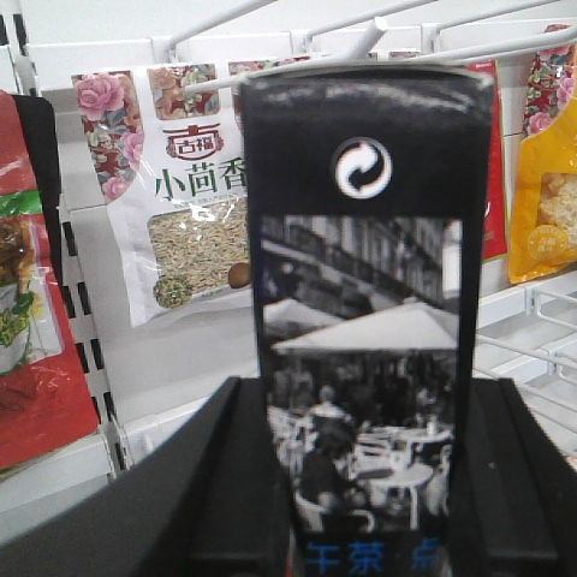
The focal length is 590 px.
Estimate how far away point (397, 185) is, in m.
0.078
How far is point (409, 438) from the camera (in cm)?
8.9
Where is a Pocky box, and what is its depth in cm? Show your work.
Pixel: (367, 156)
Opposite edges: (256, 319), (474, 319)
Span in the image = 474 - 256 = 218 px
True span ≈ 3.1 cm
Distance = focal length × true span / span in the image = 590 × 3.1 / 218 = 8.4 cm
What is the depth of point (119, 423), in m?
0.498
